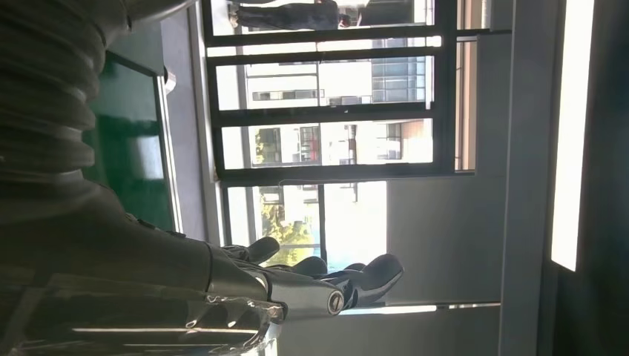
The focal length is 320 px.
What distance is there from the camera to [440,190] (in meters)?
2.46

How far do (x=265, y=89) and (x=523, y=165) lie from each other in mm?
2022

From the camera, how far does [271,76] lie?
253.8cm

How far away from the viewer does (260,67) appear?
2.54 meters

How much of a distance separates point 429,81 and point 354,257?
151.7cm

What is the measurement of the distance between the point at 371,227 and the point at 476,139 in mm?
1051

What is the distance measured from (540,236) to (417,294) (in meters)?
0.99

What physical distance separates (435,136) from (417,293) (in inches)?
48.55

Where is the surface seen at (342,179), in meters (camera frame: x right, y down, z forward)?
(0.233, -0.026, 2.580)

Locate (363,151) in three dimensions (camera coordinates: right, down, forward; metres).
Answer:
(0.395, -0.244, 2.547)

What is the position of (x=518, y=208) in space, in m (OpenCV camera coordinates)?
(1.499, 0.194, 2.313)

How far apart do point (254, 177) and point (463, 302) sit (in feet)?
6.30

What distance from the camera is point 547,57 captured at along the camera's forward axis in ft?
7.33

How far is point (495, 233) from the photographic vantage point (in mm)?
2399

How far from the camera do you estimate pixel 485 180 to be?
7.869 ft

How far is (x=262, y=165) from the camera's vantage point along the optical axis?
263.5cm

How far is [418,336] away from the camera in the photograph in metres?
2.49

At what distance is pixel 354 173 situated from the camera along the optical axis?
2564mm
